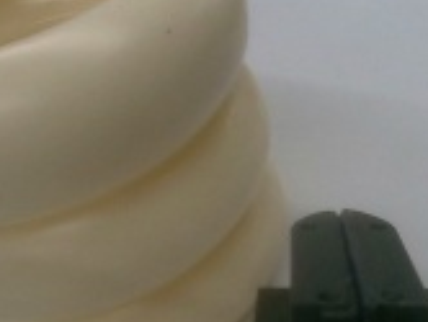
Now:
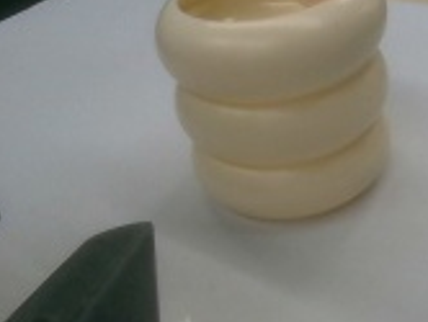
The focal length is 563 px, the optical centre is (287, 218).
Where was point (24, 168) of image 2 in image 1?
out of view
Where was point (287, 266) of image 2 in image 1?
out of view
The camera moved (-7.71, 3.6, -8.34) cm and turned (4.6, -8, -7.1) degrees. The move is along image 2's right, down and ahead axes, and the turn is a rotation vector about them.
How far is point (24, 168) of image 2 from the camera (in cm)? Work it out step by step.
Match in image 1: out of view, so can't triangulate
Estimated depth ≈ 34.5 cm
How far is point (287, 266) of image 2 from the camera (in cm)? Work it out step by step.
Match in image 1: out of view, so can't triangulate
Estimated depth ≈ 25.7 cm
